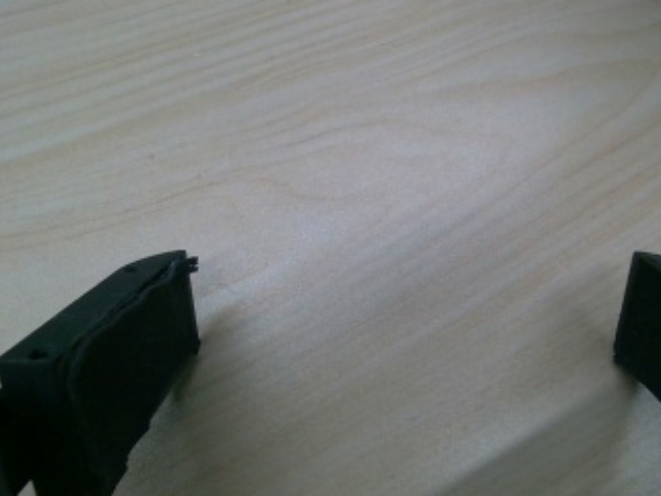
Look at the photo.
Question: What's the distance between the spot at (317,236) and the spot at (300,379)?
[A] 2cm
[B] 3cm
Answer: B

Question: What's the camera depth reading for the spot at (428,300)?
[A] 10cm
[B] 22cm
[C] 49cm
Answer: A

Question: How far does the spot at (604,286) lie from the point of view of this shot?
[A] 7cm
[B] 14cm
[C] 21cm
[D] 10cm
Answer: D

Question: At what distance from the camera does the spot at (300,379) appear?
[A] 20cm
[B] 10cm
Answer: B

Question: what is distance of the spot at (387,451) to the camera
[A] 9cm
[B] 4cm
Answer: A

